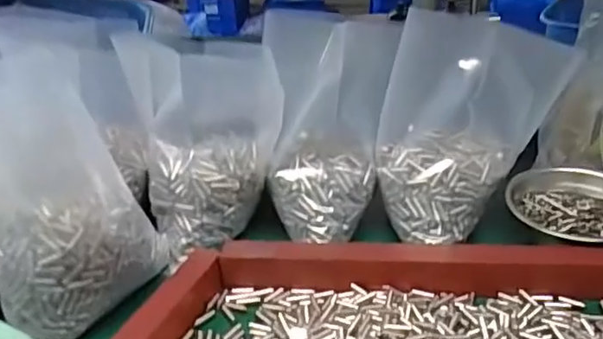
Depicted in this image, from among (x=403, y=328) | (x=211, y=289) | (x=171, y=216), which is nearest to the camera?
(x=403, y=328)

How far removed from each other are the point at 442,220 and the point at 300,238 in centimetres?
13.5

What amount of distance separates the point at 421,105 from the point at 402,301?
18.5cm

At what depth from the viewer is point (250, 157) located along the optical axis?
58.0 cm

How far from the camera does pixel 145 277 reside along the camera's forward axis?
0.529m

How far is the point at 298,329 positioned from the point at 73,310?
0.585 ft

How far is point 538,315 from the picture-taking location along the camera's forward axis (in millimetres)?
445

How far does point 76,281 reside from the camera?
0.453 meters

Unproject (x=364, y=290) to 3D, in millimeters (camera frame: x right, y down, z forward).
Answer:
(55, 105, 497)

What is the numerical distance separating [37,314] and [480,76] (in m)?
0.416

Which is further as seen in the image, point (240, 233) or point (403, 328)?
point (240, 233)

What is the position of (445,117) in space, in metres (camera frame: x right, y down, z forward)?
(0.138, -0.050, 0.549)

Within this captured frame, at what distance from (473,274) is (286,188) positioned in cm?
19.0

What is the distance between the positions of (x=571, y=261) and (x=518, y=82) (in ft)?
0.554

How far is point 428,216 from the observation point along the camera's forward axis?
0.529m

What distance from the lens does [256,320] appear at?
1.595ft

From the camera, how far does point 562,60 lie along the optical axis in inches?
21.06

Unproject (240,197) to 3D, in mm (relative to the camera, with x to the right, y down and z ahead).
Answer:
(-59, 27, 564)

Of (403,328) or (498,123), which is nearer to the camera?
(403,328)

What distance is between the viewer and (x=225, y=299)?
511 millimetres

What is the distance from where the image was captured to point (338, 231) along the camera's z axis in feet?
1.809

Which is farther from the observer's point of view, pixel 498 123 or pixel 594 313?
pixel 498 123

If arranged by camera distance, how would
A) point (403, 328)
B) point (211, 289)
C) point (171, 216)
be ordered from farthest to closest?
point (171, 216) > point (211, 289) > point (403, 328)
